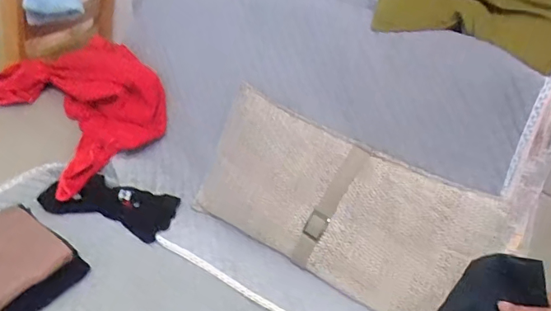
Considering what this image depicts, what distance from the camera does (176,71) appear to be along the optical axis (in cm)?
122.7

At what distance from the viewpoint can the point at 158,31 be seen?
4.244ft

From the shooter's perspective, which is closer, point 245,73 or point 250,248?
point 250,248

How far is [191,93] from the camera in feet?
3.925

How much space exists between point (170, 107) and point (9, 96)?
1.373 feet

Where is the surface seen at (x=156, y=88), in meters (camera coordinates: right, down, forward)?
(-0.298, -0.166, 1.188)

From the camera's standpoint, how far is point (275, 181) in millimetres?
996

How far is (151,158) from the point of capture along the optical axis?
118.1cm

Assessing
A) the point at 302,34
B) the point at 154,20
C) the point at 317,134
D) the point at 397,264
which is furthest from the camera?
the point at 154,20

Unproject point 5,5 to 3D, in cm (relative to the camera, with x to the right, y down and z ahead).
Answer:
(-72.8, -40.4, 128.1)

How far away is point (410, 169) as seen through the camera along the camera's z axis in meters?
0.944

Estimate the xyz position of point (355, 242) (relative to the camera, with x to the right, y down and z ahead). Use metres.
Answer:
(0.154, 0.167, 0.926)

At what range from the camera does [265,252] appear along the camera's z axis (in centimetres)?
101.2

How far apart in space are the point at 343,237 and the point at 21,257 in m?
0.584

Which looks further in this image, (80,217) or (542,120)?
(80,217)

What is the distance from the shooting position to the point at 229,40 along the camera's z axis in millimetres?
1136

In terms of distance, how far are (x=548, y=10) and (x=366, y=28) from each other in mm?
376

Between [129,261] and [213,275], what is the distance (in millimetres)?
173

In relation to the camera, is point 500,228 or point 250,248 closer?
point 500,228

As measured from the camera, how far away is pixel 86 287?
2.894 ft

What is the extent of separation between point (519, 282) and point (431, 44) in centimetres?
54.3

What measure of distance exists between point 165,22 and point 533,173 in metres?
0.941

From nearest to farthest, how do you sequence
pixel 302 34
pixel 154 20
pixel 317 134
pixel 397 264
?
pixel 397 264
pixel 317 134
pixel 302 34
pixel 154 20
